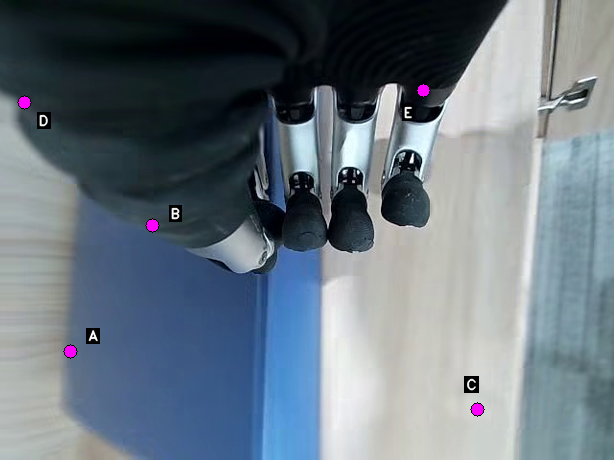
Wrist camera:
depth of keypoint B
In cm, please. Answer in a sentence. It's 6.8 centimeters away.
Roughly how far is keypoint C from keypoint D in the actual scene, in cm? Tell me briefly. 18.2 centimeters or so.
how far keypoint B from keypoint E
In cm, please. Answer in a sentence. That's roughly 7.9 centimeters.
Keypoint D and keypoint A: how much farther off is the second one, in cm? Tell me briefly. 20.1 centimeters behind.
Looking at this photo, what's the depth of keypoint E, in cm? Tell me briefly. About 8.5 centimeters from the camera.
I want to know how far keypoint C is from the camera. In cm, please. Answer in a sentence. It's about 13.7 centimeters away.
